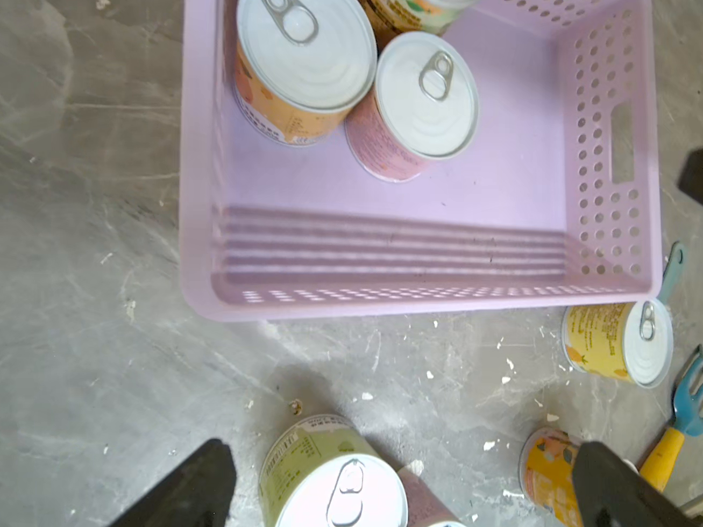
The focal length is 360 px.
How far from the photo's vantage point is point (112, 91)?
224 mm

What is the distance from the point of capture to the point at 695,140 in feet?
1.420

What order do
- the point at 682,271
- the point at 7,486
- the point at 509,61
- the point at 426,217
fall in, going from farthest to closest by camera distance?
1. the point at 682,271
2. the point at 509,61
3. the point at 426,217
4. the point at 7,486

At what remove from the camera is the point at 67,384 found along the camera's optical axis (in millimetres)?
214

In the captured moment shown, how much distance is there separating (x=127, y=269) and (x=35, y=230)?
44 millimetres

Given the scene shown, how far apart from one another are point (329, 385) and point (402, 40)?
0.218 metres

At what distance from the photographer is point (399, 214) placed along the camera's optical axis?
0.918 ft

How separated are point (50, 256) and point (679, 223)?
2.017 ft

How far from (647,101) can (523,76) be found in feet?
0.356

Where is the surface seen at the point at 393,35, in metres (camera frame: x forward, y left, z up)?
(0.235, -0.030, 0.142)

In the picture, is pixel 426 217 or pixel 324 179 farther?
pixel 426 217

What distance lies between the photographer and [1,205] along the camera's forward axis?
0.681 feet

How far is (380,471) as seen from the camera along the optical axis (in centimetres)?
20.4

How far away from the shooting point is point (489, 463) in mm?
303

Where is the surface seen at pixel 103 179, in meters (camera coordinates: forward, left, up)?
(0.221, 0.136, 0.044)

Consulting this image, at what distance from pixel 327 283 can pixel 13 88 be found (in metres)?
0.193

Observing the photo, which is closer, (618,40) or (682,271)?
(618,40)

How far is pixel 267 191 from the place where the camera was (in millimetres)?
248

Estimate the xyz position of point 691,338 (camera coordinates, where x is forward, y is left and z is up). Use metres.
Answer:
(0.412, -0.440, -0.091)

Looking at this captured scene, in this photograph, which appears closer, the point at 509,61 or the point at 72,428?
the point at 72,428

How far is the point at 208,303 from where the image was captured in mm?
159

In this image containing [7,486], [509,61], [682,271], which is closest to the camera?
[7,486]

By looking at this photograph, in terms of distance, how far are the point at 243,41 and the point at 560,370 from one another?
361 mm
